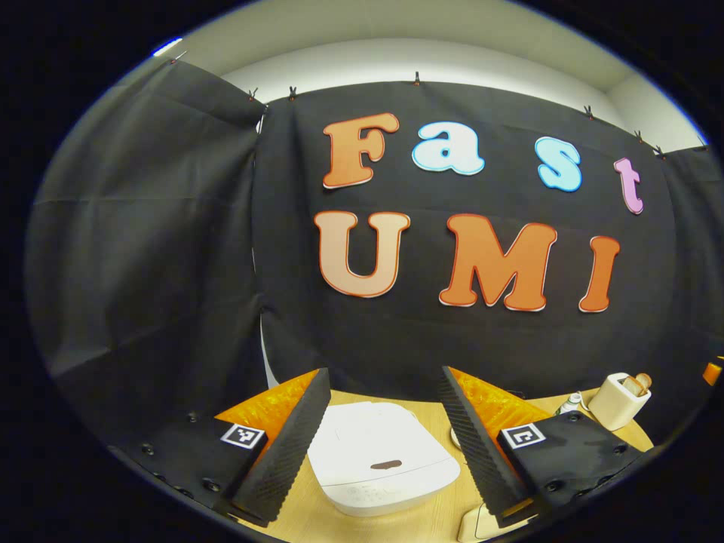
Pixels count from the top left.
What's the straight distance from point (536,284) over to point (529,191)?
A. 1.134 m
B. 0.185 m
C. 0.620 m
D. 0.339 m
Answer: D
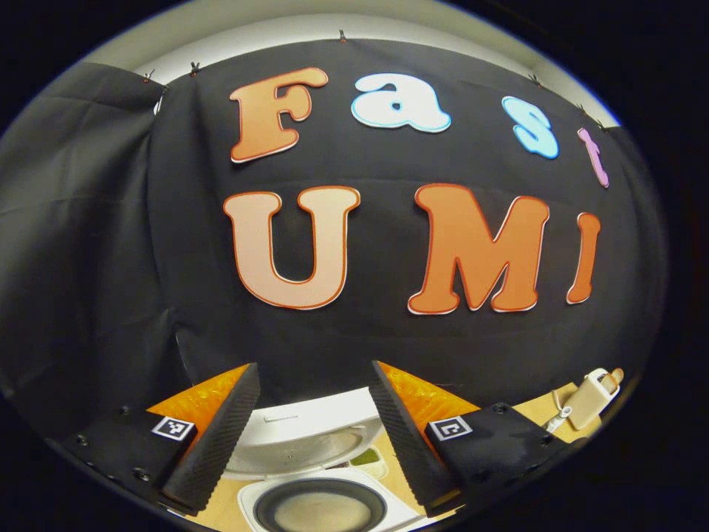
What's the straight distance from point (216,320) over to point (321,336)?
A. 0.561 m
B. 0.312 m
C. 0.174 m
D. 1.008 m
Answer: B
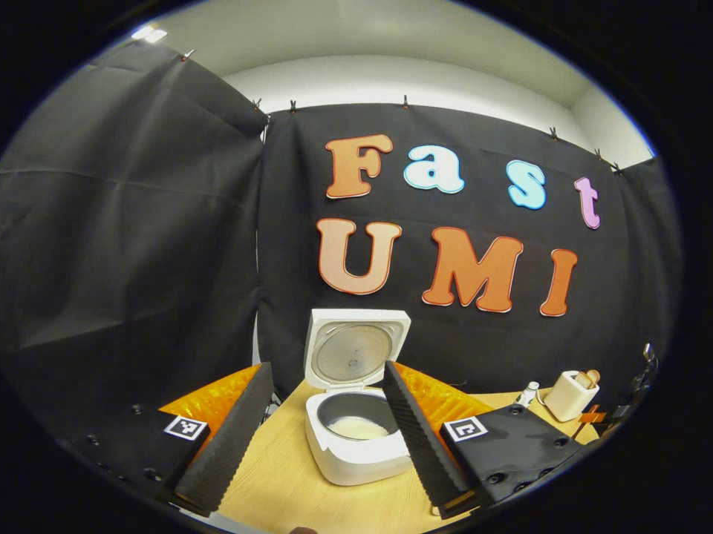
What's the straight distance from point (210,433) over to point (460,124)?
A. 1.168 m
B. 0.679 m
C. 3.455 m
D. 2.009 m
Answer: A
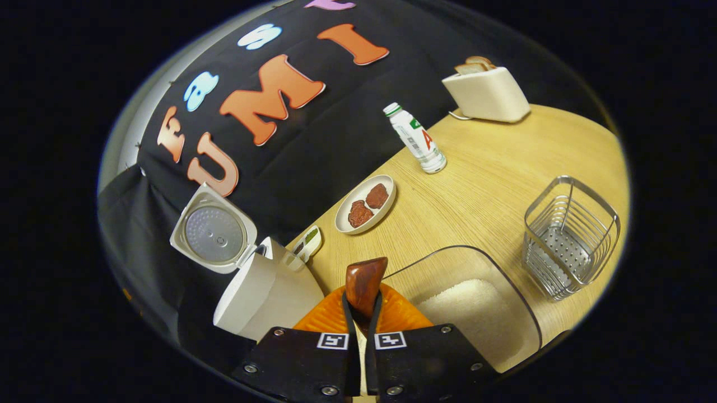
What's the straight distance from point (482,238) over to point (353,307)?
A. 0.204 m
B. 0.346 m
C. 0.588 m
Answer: A
